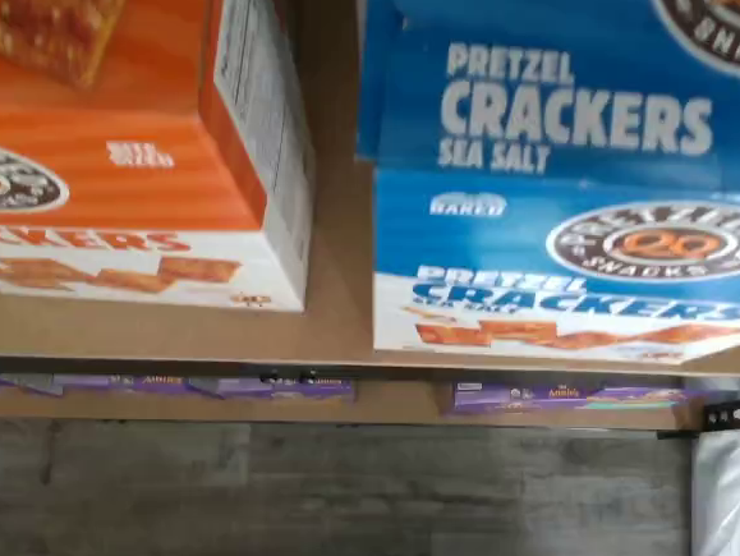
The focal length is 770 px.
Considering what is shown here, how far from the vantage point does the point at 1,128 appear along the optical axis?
0.522 feet

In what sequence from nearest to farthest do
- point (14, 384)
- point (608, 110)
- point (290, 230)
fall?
point (608, 110) → point (290, 230) → point (14, 384)

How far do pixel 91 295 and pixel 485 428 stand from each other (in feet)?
2.458

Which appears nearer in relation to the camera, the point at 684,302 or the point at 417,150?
the point at 417,150

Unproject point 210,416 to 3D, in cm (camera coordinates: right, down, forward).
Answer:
(-19.8, 17.1, 96.1)

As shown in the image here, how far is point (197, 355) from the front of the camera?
0.345 m

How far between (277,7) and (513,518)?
879mm

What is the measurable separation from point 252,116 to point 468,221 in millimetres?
63

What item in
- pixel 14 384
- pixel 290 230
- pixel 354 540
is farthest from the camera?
pixel 354 540

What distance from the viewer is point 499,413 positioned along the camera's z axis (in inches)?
36.33

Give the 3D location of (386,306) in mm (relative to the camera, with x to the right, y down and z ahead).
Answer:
(6, 9, 255)

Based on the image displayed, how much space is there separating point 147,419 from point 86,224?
2.610ft

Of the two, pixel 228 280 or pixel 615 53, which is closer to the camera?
pixel 615 53

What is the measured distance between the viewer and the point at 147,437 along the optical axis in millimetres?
1013

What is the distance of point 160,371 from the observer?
0.388 m

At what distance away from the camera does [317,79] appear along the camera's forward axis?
0.363 metres

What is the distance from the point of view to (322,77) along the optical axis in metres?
0.363

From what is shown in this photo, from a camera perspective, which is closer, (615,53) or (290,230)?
(615,53)

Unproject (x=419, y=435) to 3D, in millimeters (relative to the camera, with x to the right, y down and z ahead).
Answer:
(65, 206, 1004)

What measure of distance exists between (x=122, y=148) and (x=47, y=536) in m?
0.967

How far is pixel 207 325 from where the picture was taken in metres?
0.347

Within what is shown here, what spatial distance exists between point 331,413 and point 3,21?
2.718 feet

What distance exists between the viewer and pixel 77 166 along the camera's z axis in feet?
0.580
